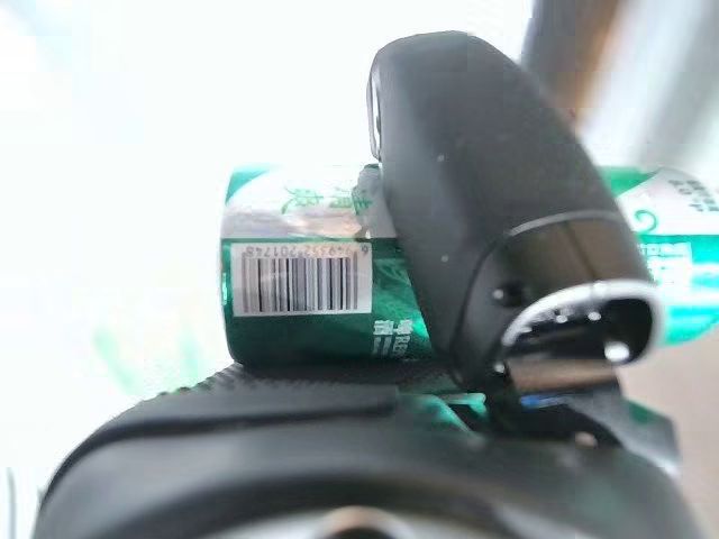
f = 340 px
From the lens, point (364, 316) is about 73 millimetres away.
